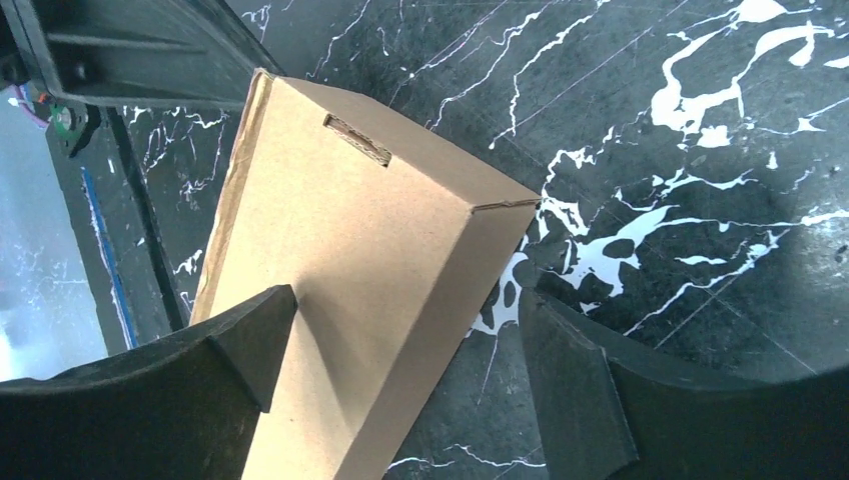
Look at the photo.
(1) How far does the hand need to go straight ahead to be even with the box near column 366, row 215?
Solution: about 0.3 in
